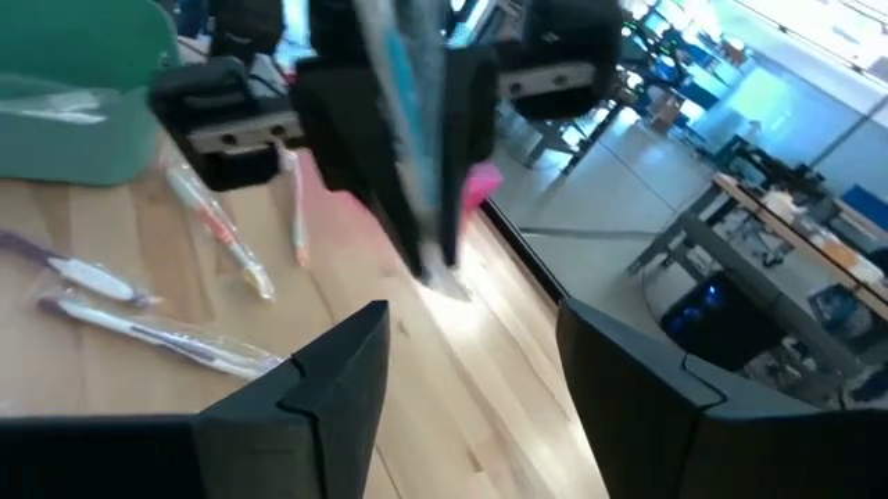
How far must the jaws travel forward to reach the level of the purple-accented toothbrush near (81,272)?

Roughly 0.208 m

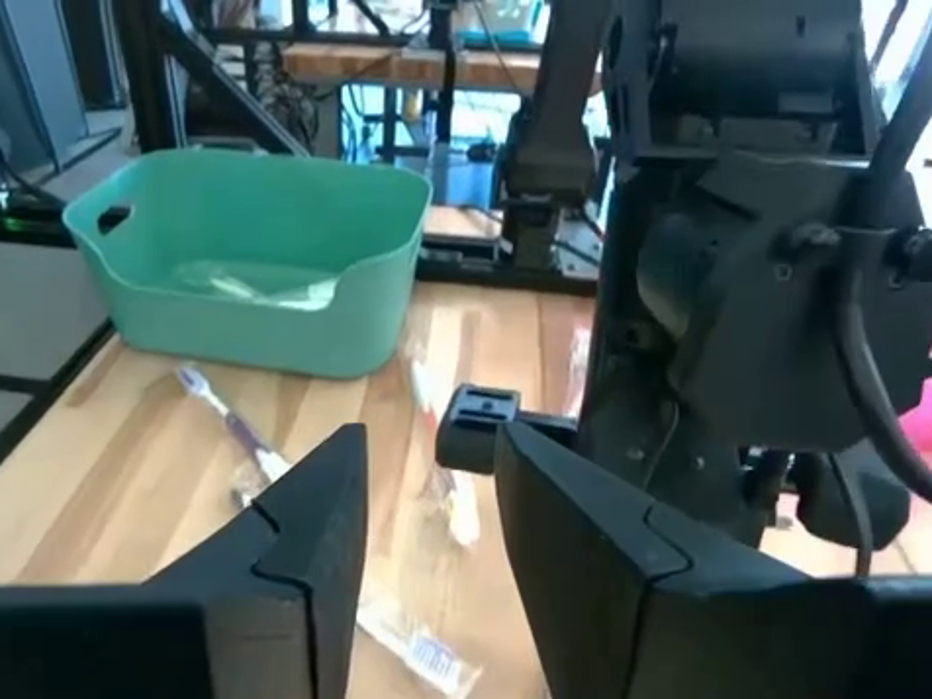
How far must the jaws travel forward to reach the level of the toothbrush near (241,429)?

Roughly 0.315 m

